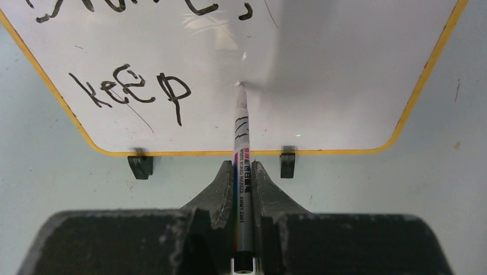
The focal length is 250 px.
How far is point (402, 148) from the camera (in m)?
0.252
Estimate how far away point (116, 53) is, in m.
0.170
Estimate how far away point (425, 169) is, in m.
0.249
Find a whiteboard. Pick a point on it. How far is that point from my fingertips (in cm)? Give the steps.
Where the fingertips would meet: pixel (244, 167), depth ≈ 14.9 cm
Whiteboard: pixel (140, 61), depth ≈ 17.3 cm
Forward = object depth - fingertip depth = 17.3 - 14.9 = 2.4 cm
Right of the fingertips ≈ -7.3 cm
Down from the fingertips ≈ -7.2 cm
Total distance = sqrt(forward^2 + right^2 + down^2) = sqrt(2.4^2 + (-7.3)^2 + (-7.2)^2) = 10.5 cm
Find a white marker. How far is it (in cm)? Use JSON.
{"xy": [242, 189], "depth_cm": 9.8}
